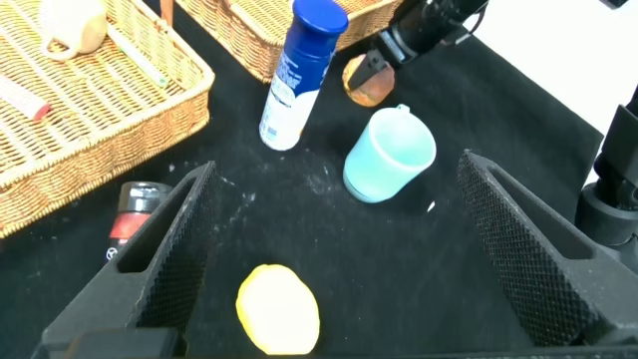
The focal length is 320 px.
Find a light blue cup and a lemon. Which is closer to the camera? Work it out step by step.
Light blue cup: at (389, 173), depth ≈ 33.7 cm
Lemon: at (277, 310), depth ≈ 25.3 cm
Compare the depths: 25.3 < 33.7
Closer to the camera: lemon
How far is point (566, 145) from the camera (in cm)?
59.9
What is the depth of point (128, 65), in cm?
38.6
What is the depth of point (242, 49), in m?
0.436
